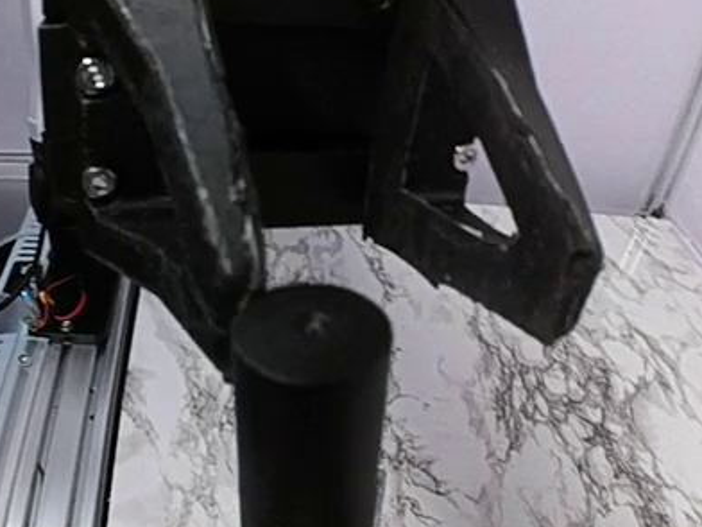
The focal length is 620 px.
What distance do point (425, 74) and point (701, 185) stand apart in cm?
85.1

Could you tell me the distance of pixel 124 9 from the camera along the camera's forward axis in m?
0.077

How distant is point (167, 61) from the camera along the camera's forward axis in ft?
0.238

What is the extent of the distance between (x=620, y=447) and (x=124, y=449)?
396 mm

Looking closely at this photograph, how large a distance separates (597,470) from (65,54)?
18.90 inches

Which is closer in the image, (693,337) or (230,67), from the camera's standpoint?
(230,67)

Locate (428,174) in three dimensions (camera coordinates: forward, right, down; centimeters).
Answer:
(13.0, 1.7, -1.9)

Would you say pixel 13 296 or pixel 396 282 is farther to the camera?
pixel 396 282

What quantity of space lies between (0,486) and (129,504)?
9.2 centimetres

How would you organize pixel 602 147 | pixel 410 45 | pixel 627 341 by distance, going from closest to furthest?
pixel 410 45 → pixel 627 341 → pixel 602 147

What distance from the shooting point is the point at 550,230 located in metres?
0.079

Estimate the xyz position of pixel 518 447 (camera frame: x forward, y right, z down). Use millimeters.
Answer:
(464, 133, 144)

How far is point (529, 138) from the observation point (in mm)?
84

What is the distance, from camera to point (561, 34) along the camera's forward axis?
2.346 feet

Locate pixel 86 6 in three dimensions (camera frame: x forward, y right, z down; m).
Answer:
(0.087, -0.042, -0.041)

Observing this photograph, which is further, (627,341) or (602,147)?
(602,147)

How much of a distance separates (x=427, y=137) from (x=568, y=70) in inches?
28.14

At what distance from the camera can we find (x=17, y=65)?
0.613 metres

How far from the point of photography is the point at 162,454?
1.325 feet

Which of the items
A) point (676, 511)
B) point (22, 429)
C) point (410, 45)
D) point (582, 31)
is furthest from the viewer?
point (582, 31)

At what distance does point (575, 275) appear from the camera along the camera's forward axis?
0.250 feet

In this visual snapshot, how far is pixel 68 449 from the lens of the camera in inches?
15.40

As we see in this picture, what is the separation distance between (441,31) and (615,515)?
1.428ft
